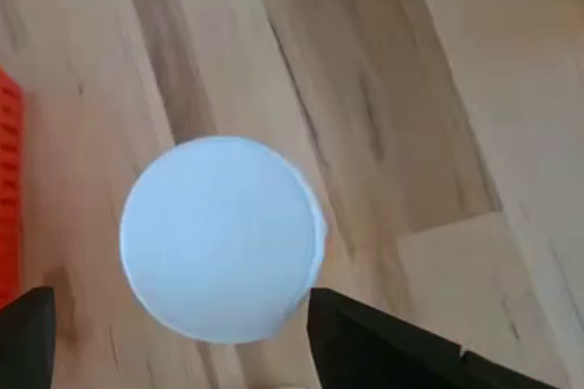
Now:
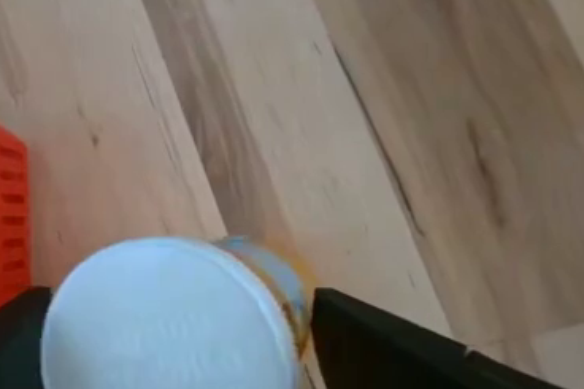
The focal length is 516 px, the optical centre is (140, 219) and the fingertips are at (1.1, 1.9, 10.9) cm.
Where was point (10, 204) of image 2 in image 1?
[8, 133]
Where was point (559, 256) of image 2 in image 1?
[417, 177]
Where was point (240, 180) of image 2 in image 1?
[193, 124]
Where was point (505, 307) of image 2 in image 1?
[380, 216]
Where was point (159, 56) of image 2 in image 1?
[136, 22]
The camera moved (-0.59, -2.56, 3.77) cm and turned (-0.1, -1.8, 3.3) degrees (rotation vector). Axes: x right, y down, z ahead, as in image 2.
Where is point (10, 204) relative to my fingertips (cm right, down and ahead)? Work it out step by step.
Same point in image 1: (8, 133)
Lens distortion: small
Corrected for the turn = (8, 133) rotated by (0.1, 1.8, -3.3) degrees = (20, 140)
Parallax in y = 140 - 204 = -64 px
Pixels from centre = 140 - 219 = -79 px
Depth = (focal length * move down - pixels from centre * move ahead) / parallax = (516 * (-2.56) - (-79) * 3.77) / (-64) = (-1320.96 - (-297.83)) / (-64) = -1023.13 / (-64) = 16.0 cm
Right of the camera = (x - centre x) * depth / focal length = (10 - 140) * 16.0 / 516 = -4.0 cm
Down from the camera = (y - centre y) * depth / focal length = (204 - 219) * 16.0 / 516 = -0.5 cm
Offset = (right, down, depth) - fingertips = (-4.0, -0.5, 16.0) - (1.1, 1.9, 10.9) = (-5.1, -2.4, 5.1) cm
Would closing now pinch that exact spot? no
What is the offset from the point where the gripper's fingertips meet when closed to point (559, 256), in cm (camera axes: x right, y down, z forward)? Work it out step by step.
Same point in image 1: (417, 177)
Lens distortion: small
Corrected for the turn = (417, 177) rotated by (0.1, 1.8, -3.3) degrees = (435, 159)
Parallax in x = 435 - 559 = -124 px
Pixels from centre = 435 - 140 = 295 px
Depth = (focal length * move right - pixels from centre * move ahead) / parallax = (516 * (-0.59) - 295 * 3.77) / (-124) = (-304.44 - 1112.15) / (-124) = -1416.59 / (-124) = 11.4 cm
Right of the camera = (x - centre x) * depth / focal length = (559 - 140) * 11.4 / 516 = 9.3 cm
Down from the camera = (y - centre y) * depth / focal length = (256 - 219) * 11.4 / 516 = 0.8 cm
Offset = (right, down, depth) - fingertips = (9.3, 0.8, 11.4) - (1.1, 1.9, 10.9) = (8.2, -1.1, 0.5) cm
Would closing now pinch that exact spot? no
